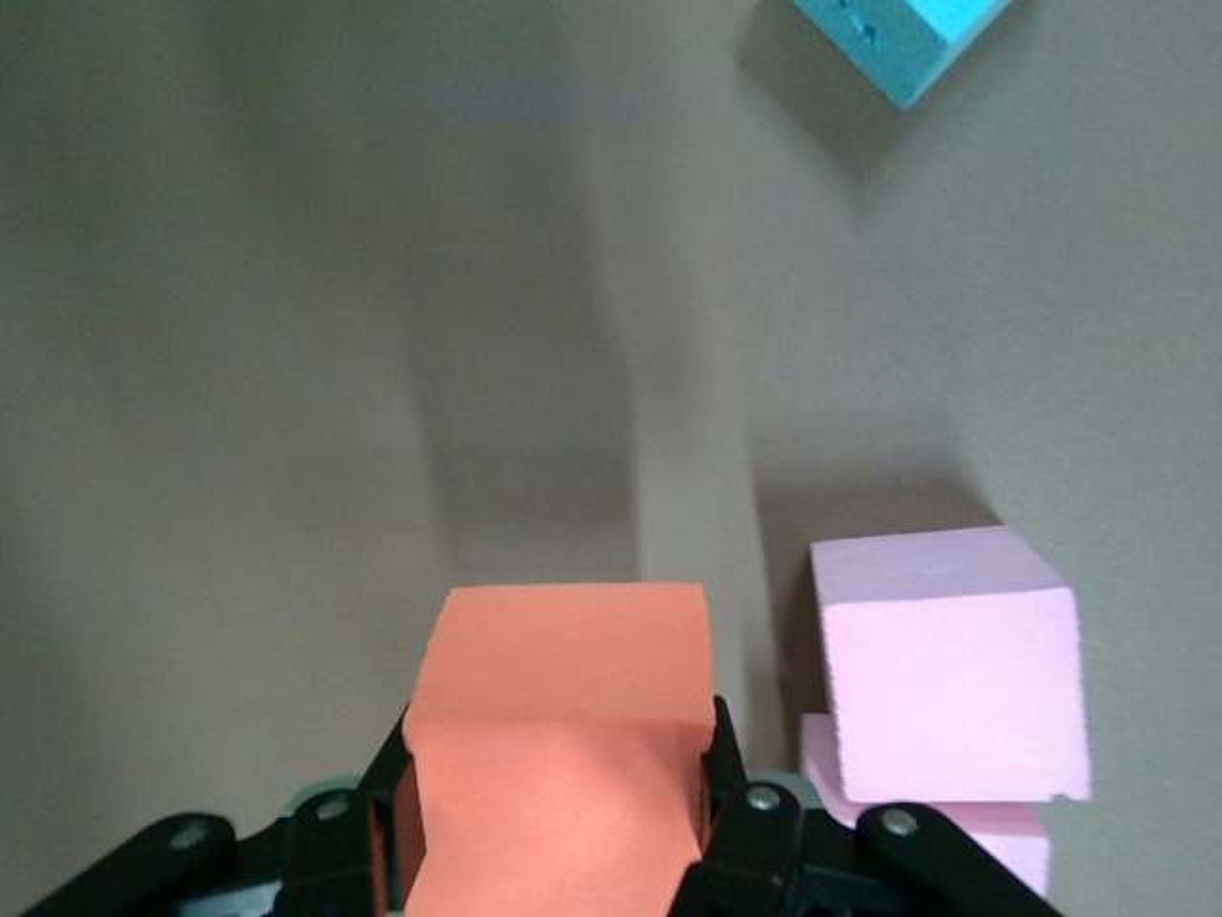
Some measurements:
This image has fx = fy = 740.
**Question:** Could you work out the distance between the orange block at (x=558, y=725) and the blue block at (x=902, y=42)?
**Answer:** The distance is about 18.6 cm.

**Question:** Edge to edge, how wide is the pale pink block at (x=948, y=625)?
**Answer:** My estimate is 6.2 cm.

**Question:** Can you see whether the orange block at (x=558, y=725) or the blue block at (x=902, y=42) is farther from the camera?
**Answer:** The blue block is farther.

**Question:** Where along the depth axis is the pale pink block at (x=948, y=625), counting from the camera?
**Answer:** The depth is 19.0 cm.

